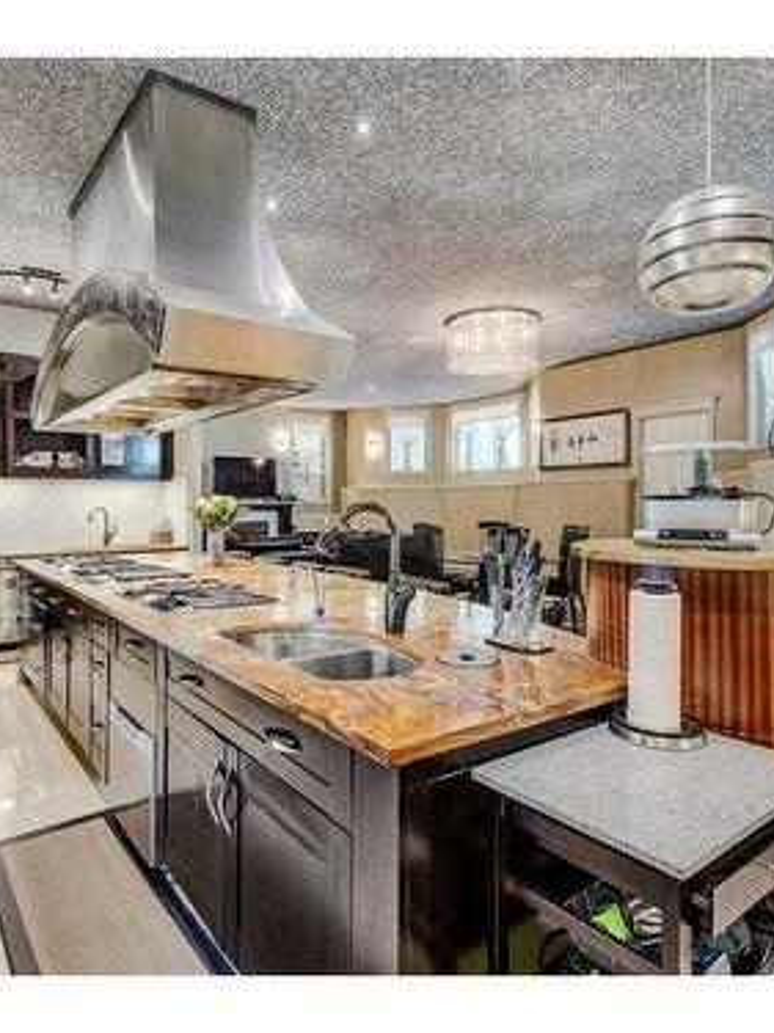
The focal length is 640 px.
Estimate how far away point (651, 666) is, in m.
1.397
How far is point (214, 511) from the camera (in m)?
3.943
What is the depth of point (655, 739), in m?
1.384
